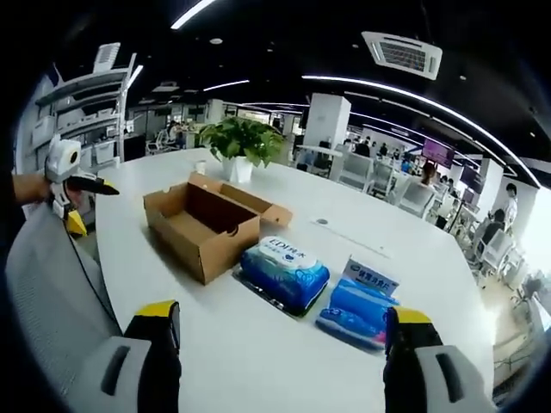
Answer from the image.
[request] What's the camera's distance to the open shoe box at (205, 225)? Measure in inches.
[reply] 18.0 in
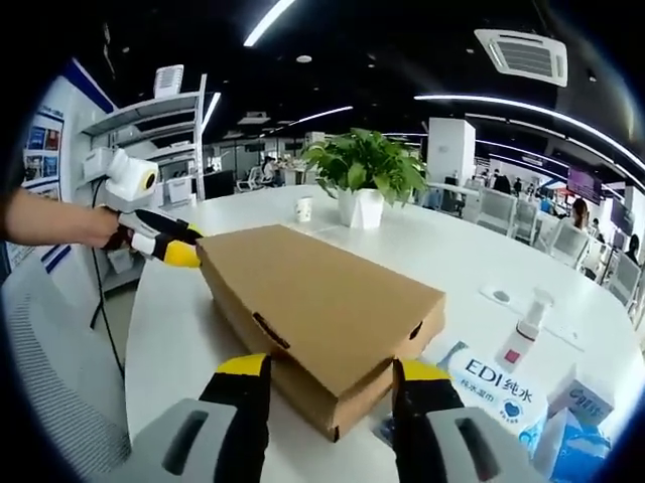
[request] What's the camera's distance to the spot at (369, 428)? Measure in inches.
[reply] 5.8 in
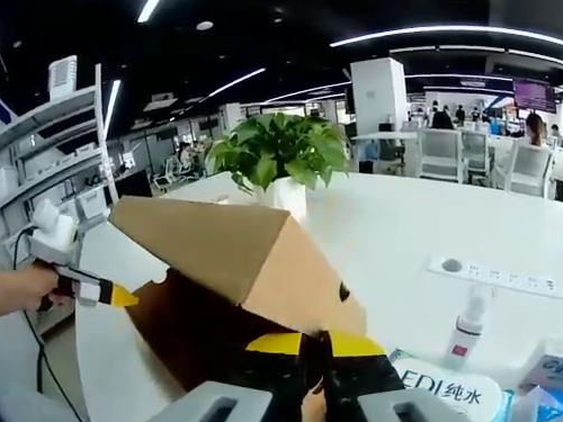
[request] What's the camera's distance to the wipes pack at (452, 392)? Measure in inches.
[reply] 4.2 in
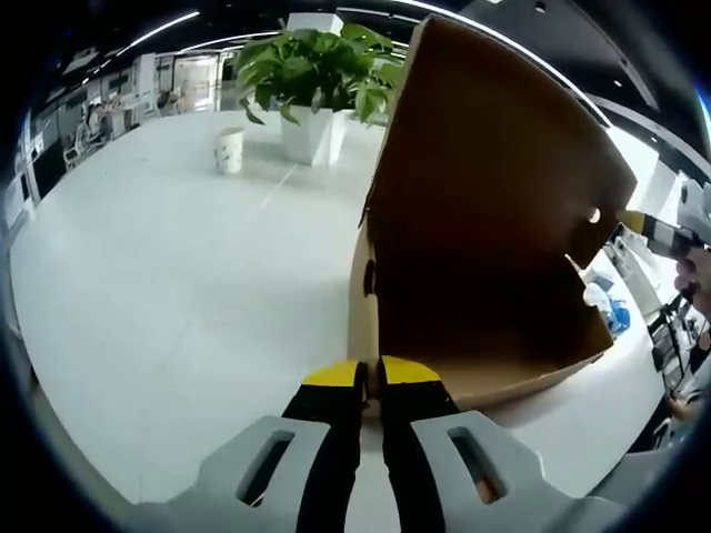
[request] What's the camera's distance to the brown cardboard shoe box at (489, 322)? Measure in inches.
[reply] 9.4 in
